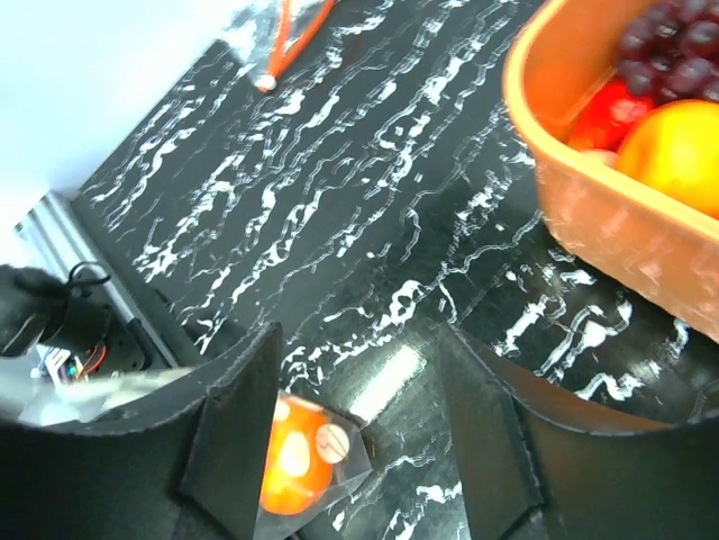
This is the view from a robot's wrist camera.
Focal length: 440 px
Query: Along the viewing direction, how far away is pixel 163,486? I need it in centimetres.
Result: 6.2 centimetres
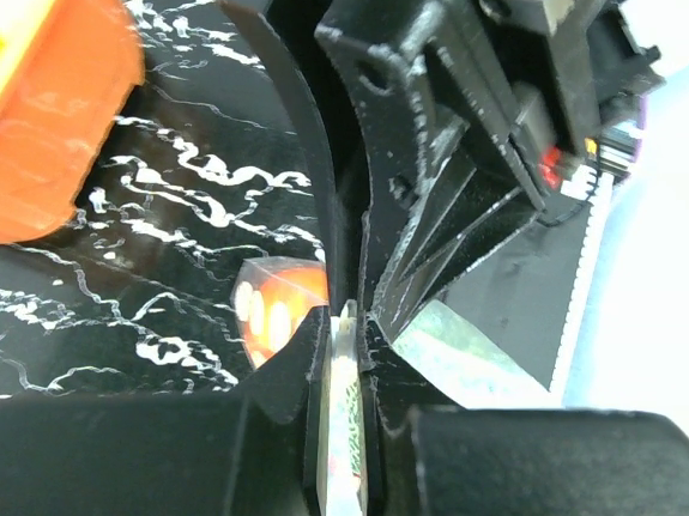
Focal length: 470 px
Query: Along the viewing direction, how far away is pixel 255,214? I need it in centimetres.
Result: 43.4 centimetres
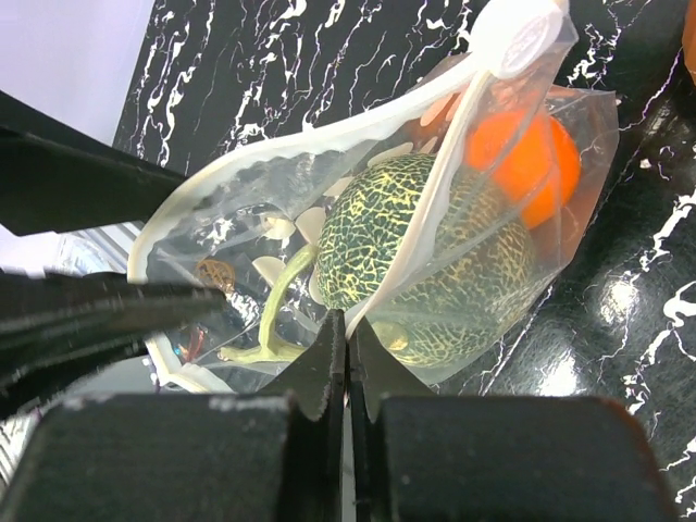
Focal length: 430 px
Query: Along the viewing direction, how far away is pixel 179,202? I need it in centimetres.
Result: 17.2 centimetres
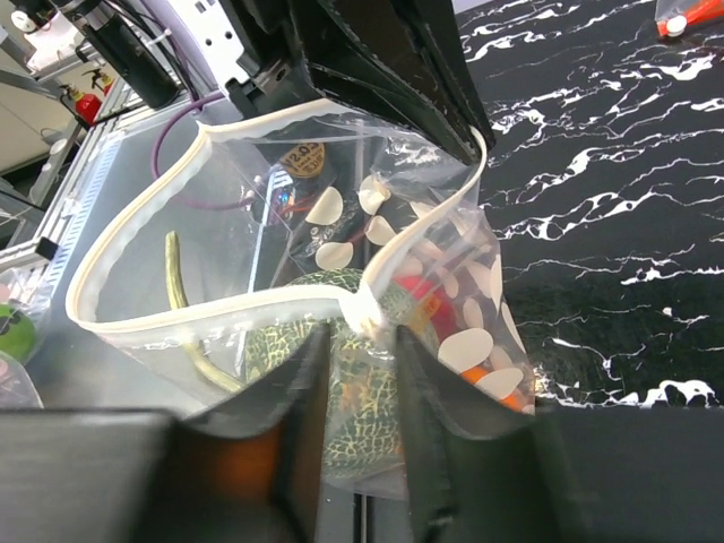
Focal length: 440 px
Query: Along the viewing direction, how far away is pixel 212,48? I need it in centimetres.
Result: 37.4 centimetres
